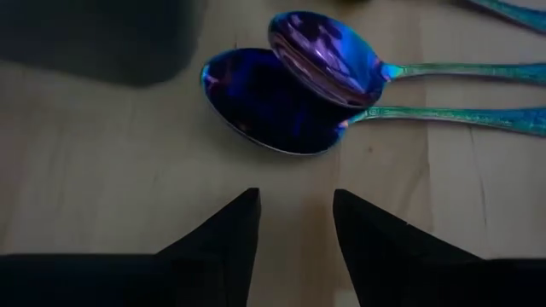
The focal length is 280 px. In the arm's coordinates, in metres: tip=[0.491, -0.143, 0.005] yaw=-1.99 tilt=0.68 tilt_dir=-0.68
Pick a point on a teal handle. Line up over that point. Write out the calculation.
Teal handle: at (524, 120)
Where the gripper would land: (298, 204)
Error right in the image ≈ 0.124 m
Error up in the image ≈ 0.046 m
Image right, in the arm's axes = (cos(yaw), sin(yaw)) = (cos(-1.99), sin(-1.99)) = (-0.407, -0.913)
Image up, in the arm's axes = (-sin(yaw), cos(yaw)) = (0.913, -0.407)
Move = error right · image right + error up · image up = 0.124 · (-0.407, -0.913) + 0.046 · (0.913, -0.407) = (-0.008, -0.132) m
Target = tip + move = (0.491, -0.143) + (-0.008, -0.132) = (0.483, -0.275) m
Distance to move = √((-0.008)² + (-0.132)²) = 0.132 m
Already lined up (within 0.02 m)? 0.132 ≥ 0.02, so no
